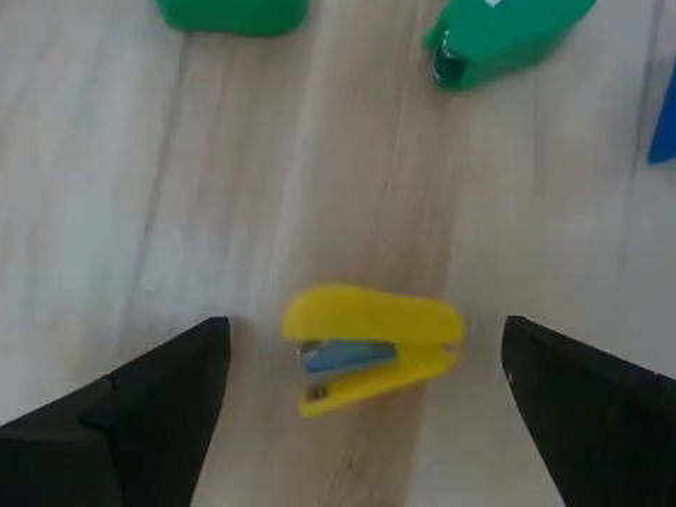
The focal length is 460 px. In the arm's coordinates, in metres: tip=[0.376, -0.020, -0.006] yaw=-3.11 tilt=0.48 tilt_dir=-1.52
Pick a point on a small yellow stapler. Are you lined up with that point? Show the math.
Small yellow stapler: pixel (370, 349)
Where the gripper would land: (369, 336)
Offset right in the picture ≈ -0.001 m
Offset up in the picture ≈ -0.002 m
Picture right, in the arm's axes = (cos(yaw), sin(yaw)) = (cos(-3.11), sin(-3.11)) = (-1.000, -0.032)
Picture up, in the arm's axes = (-sin(yaw), cos(yaw)) = (0.032, -1.000)
Move = offset right × picture right + offset up × picture up = -0.001 × (-1.000, -0.032) + (-0.002) × (0.032, -1.000) = (0.001, 0.002) m
New position = tip + move = (0.376, -0.020) + (0.001, 0.002) = (0.377, -0.018) m
Length of the move = √(0.001² + 0.002²) = 0.002 m
Lined up (within 0.02 m)? 0.002 < 0.02, so yes
